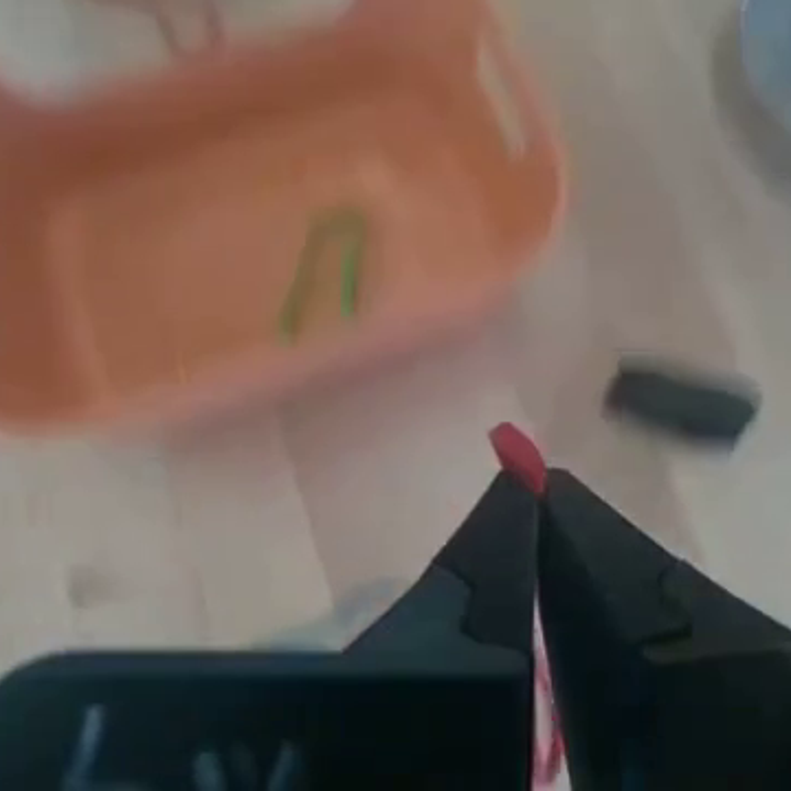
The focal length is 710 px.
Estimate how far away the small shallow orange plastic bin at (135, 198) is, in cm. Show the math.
Real size ≈ 14.4 cm
Edge pixels: (213, 49), (260, 402)
Apparent size = √((260 − 213)² + (402 − 49)²) = 356 px
Depth = focal length × real size ÷ apparent size = 710 × 14.4 ÷ 356 = 28.7 cm
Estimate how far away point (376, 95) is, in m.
0.324
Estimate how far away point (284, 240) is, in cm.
31.3
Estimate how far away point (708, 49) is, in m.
0.356
